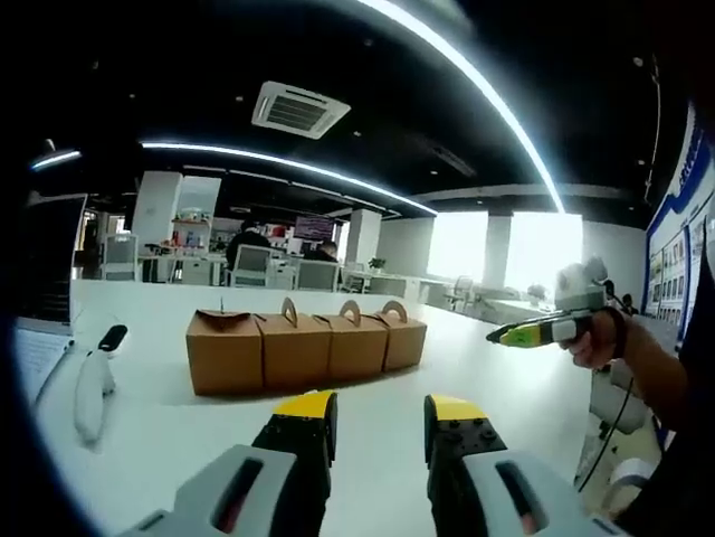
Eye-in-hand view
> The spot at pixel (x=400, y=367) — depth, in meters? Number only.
0.420
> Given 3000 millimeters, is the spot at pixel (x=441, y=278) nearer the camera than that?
no
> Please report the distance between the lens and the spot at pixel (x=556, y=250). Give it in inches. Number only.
132.4
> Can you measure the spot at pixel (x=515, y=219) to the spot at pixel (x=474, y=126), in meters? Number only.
2.516
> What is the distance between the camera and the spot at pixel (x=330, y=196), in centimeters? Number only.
519.7
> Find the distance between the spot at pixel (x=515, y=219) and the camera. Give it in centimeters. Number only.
395.8
